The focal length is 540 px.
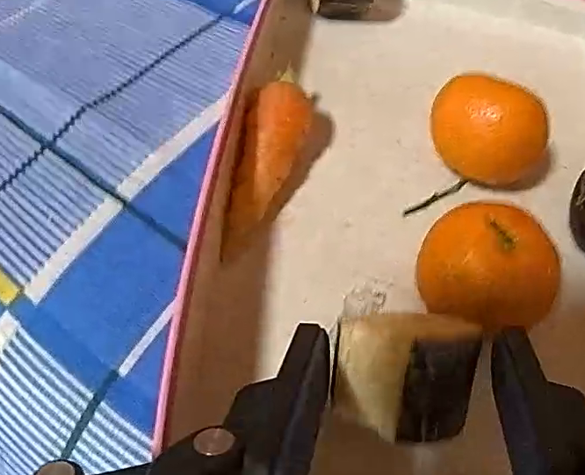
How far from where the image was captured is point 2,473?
136mm

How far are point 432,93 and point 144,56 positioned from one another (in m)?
0.12

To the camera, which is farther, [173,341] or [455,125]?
[455,125]

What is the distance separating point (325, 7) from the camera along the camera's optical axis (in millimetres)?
227

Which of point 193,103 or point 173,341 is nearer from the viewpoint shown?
point 173,341

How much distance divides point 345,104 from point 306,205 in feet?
0.17

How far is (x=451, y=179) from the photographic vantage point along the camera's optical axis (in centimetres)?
18.5

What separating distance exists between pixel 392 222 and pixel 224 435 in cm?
10.5

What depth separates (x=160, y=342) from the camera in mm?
144

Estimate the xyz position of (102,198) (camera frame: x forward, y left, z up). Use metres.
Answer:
(0.170, 0.063, 0.012)

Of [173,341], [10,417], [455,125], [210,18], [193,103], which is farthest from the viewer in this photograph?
[210,18]

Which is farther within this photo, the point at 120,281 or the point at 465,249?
the point at 120,281

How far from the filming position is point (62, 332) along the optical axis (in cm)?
14.4

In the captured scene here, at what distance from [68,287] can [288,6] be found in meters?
0.15

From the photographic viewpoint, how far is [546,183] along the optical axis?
0.19 meters

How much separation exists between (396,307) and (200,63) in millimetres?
130

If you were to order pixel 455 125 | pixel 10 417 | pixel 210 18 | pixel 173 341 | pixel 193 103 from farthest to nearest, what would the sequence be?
pixel 210 18, pixel 193 103, pixel 455 125, pixel 10 417, pixel 173 341

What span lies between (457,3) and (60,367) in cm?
24.2

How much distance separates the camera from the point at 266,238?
16.5 cm

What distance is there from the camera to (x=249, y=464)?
0.259 ft

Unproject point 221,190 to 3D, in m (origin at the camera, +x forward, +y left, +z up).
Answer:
(0.150, 0.020, 0.013)

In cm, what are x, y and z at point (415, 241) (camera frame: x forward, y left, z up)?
(16.9, -3.9, -0.1)

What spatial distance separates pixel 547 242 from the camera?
13.0cm
